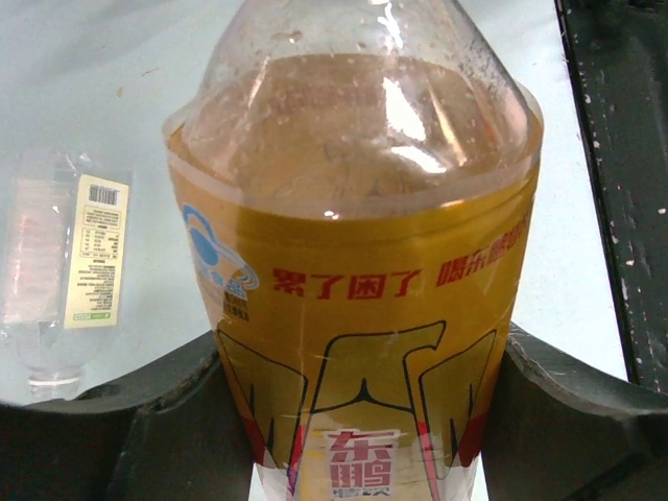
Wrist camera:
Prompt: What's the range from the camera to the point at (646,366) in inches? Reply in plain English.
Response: Somewhere near 10.4 in.

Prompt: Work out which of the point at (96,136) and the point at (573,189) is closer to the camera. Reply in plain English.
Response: That would be the point at (573,189).

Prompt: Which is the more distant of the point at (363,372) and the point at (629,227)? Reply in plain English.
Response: The point at (629,227) is farther.

